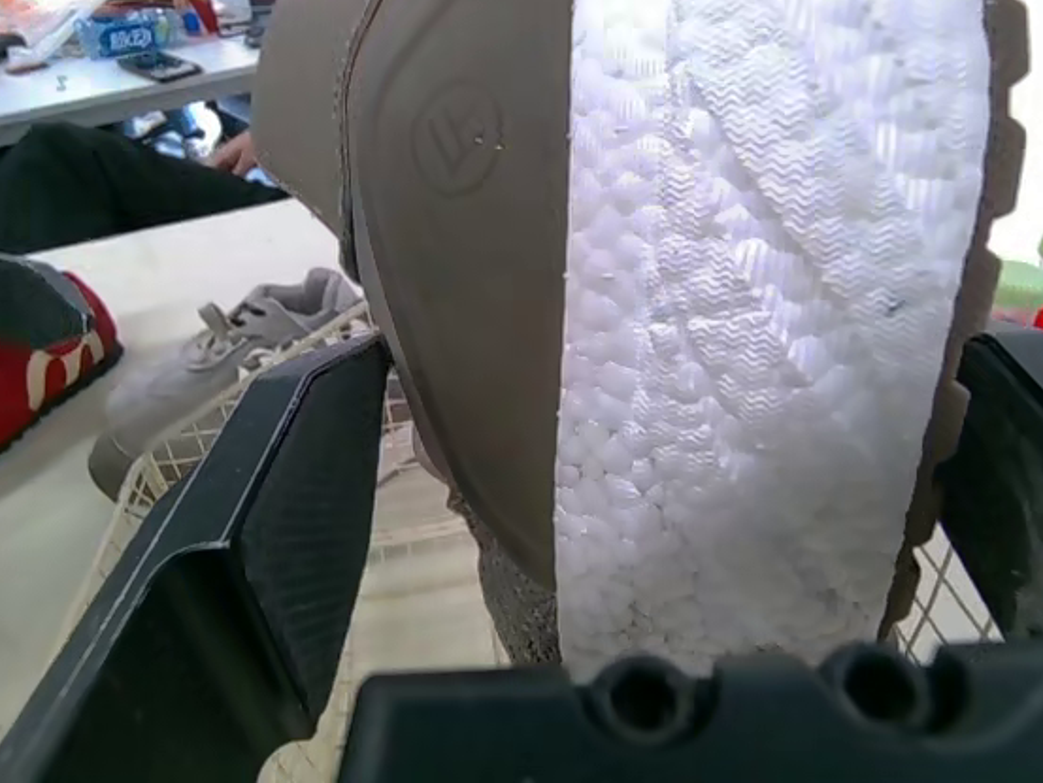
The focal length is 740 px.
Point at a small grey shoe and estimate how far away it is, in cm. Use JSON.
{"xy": [274, 319], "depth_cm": 46.1}
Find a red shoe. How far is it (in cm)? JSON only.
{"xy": [17, 382], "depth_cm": 44.8}
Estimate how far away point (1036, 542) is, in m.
0.070
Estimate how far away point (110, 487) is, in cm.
36.6
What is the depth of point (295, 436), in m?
0.073
